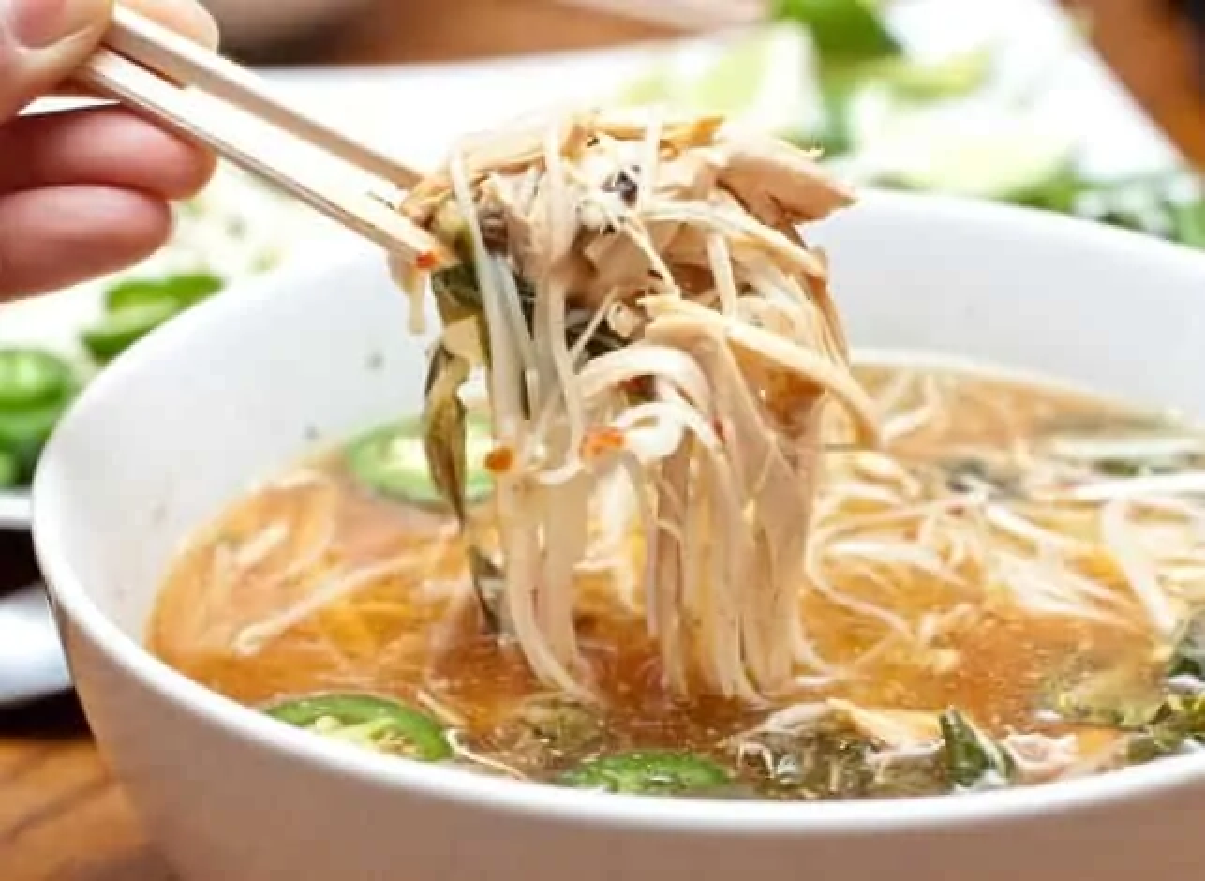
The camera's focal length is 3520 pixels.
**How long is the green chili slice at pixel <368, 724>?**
About 0.03 m.

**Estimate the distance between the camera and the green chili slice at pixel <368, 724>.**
Somewhere near 0.54 m.

